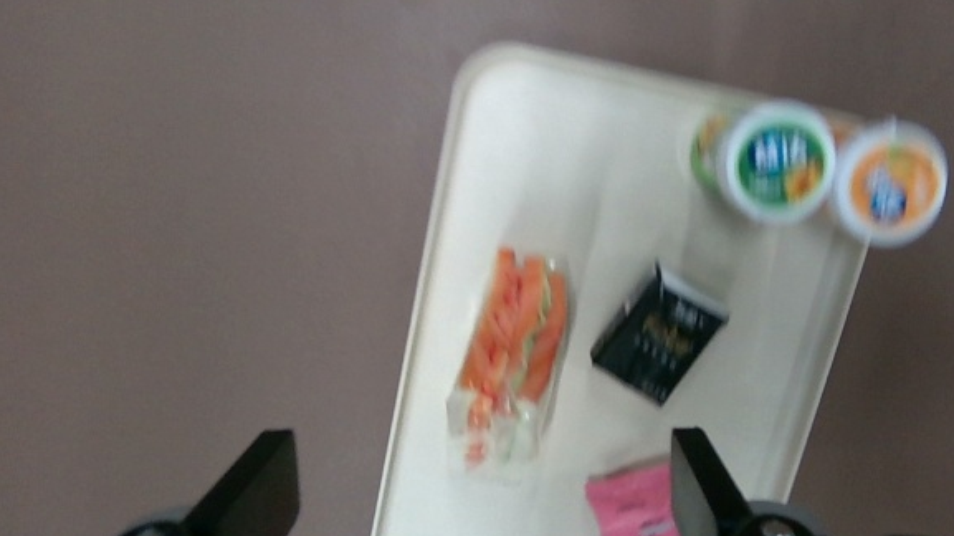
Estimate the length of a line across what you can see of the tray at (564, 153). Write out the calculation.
Physical span ≈ 26.9 cm
Edge pixels: (412, 314), (821, 390)
Span in the image = √((821 − 412)² + (390 − 314)²) = 416 px
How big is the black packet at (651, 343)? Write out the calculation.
Physical span ≈ 7.0 cm
Edge pixels: (624, 381), (693, 288)
Span in the image = √((693 − 624)² + (381 − 288)²) = 116 px
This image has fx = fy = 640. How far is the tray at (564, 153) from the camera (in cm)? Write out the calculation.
Depth = focal length × physical span / span in the image = 640 × 26.9 / 416 = 41.4 cm
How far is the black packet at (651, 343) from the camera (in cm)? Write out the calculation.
Depth = focal length × physical span / span in the image = 640 × 7.0 / 116 = 38.6 cm
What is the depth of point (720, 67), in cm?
37.8
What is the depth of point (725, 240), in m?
0.40
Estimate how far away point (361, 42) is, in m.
0.38
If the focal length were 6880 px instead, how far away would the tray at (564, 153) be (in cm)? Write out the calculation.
Depth = focal length × physical span / span in the image = 6880 × 26.9 / 416 = 444.9 cm
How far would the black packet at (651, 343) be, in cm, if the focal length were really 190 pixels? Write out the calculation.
Depth = focal length × physical span / span in the image = 190 × 7.0 / 116 = 11.5 cm
